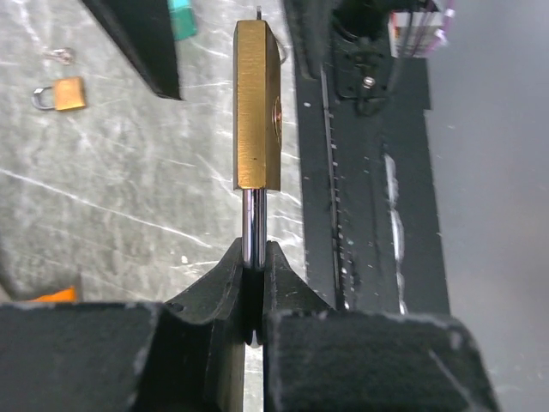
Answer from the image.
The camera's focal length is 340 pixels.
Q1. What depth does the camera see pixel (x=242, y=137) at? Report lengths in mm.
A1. 99 mm.

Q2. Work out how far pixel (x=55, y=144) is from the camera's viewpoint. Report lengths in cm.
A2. 38.2 cm.

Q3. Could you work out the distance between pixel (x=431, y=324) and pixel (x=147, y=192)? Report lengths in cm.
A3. 38.1 cm.

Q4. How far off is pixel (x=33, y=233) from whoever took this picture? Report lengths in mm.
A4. 369 mm.

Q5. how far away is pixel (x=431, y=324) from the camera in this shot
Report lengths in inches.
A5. 1.3 in.

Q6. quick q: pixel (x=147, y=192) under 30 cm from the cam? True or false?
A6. False.

